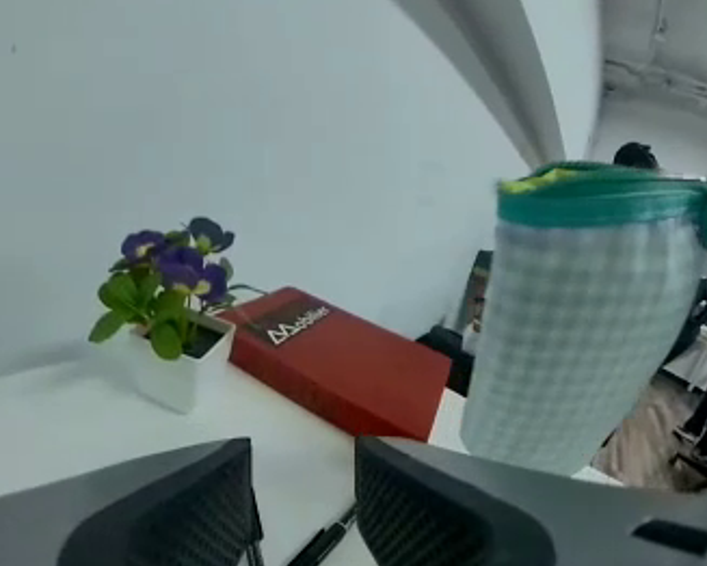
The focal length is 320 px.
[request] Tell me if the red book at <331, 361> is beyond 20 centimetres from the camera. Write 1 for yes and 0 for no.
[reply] 1
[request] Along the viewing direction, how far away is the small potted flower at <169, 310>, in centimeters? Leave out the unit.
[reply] 20.5
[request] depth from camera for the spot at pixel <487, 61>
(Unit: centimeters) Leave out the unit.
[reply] 90.4
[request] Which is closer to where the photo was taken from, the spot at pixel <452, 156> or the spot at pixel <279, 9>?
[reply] spot at pixel <279, 9>
